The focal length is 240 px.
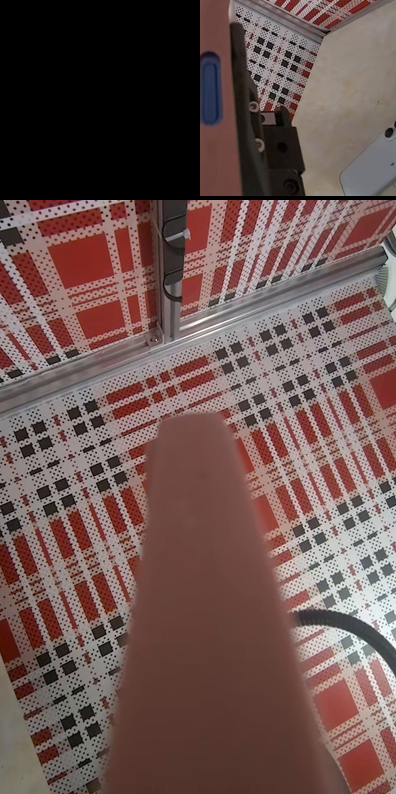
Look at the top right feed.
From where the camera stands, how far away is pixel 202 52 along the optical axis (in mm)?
60

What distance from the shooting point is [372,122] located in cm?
49.1

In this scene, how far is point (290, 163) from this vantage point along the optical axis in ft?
0.504

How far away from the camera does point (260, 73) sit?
0.805 m

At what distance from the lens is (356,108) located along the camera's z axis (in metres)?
0.546

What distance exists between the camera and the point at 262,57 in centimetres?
81.0

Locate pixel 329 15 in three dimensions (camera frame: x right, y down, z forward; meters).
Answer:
(0.080, -0.227, 0.797)

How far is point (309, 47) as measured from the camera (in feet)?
2.893

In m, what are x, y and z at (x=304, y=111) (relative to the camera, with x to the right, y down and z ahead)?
(0.009, 0.036, 0.734)

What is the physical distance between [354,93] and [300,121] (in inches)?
7.78

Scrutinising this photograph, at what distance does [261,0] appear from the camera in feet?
2.594

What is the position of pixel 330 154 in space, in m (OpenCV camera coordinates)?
(0.057, 0.108, 0.547)

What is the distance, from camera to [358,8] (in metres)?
0.745
